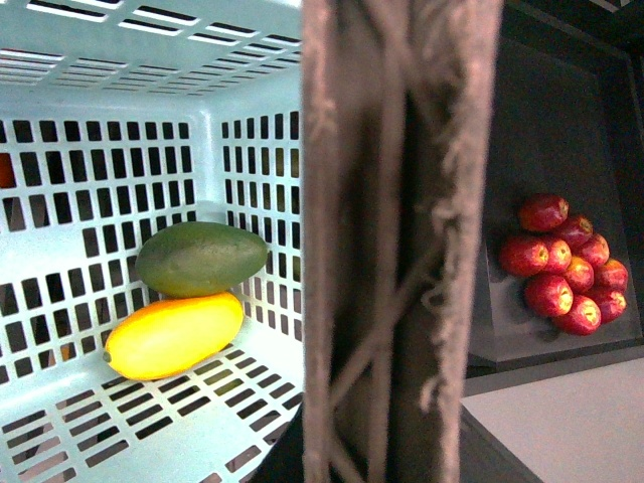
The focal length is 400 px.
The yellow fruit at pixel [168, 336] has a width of 5.3 centimeters.
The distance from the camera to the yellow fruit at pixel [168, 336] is 27.8 centimeters.
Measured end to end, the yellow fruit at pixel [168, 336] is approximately 9.7 centimeters.
